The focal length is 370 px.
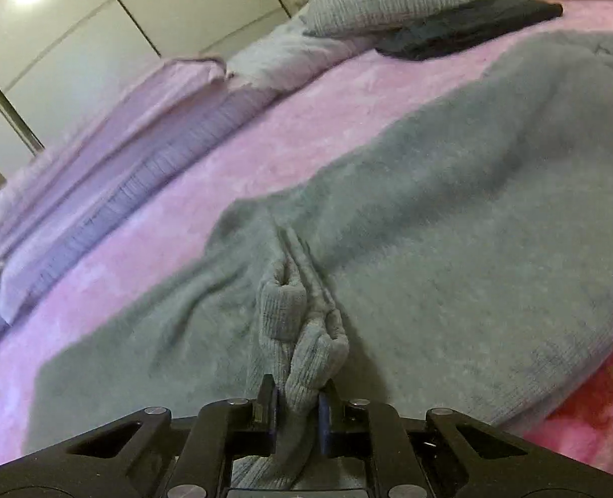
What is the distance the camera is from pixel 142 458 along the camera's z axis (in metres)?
0.061

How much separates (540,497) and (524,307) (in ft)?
0.315

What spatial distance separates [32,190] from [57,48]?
5.131ft

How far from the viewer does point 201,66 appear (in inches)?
26.03

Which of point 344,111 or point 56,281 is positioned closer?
point 344,111

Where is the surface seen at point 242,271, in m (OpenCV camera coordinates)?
(-0.036, 0.012, 0.210)

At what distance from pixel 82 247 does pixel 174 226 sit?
0.327 meters

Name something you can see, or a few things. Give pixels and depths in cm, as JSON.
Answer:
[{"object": "bed", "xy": [308, 114], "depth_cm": 60.6}]

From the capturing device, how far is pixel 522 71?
0.199 m

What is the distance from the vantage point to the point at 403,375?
13.1 centimetres

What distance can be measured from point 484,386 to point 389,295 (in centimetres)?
7.8

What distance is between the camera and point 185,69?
25.97 inches

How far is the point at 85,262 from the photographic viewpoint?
2.265 feet

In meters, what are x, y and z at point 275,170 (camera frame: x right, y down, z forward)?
(-0.040, -0.104, 0.483)

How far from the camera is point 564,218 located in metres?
0.156

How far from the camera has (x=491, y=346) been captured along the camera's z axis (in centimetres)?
12.1

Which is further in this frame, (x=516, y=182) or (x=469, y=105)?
(x=469, y=105)

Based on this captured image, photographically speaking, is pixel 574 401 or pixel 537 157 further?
pixel 537 157
